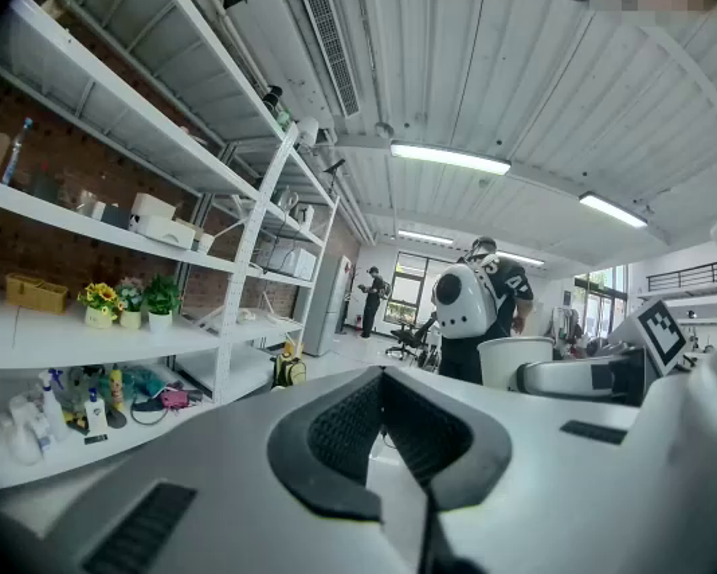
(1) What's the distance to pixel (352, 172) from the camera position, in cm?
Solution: About 296.0 cm.
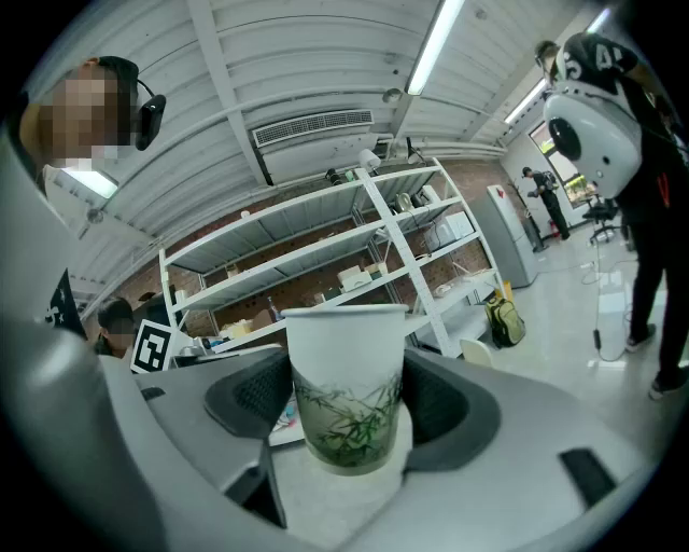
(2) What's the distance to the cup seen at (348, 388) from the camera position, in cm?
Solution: About 6.5 cm.
